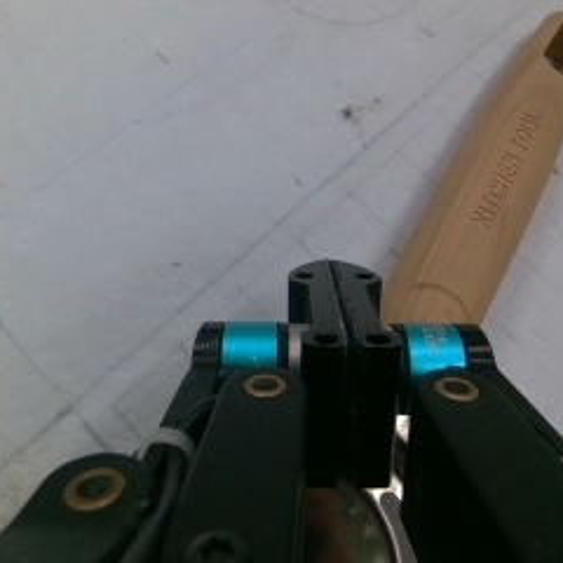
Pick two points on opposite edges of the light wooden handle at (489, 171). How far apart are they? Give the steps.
Physical size ~ 2.3 cm
Edges: (457, 155), (538, 196)
Size in pixels = sqrt((538 - 457)**2 + (196 - 155)**2) = 91 px
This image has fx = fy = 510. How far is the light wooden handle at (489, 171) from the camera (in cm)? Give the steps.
Distance = focal length * physical size / size in pixels = 510 * 2.3 / 91 = 12.9 cm
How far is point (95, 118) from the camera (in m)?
0.14
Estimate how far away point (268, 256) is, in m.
0.13
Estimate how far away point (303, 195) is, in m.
0.13
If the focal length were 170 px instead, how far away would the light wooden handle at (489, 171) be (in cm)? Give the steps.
Distance = focal length * physical size / size in pixels = 170 * 2.3 / 91 = 4.3 cm
